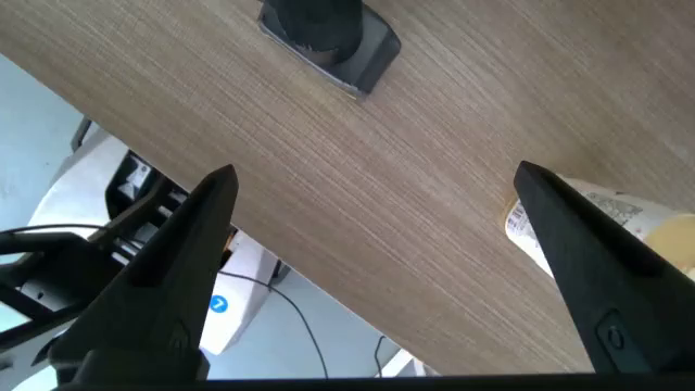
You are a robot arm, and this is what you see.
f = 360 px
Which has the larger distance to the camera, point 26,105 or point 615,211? point 26,105
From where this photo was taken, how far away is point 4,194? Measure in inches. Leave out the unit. 41.7
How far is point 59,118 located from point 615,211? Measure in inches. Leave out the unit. 51.3
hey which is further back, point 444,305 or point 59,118 point 59,118
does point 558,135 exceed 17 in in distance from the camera Nope
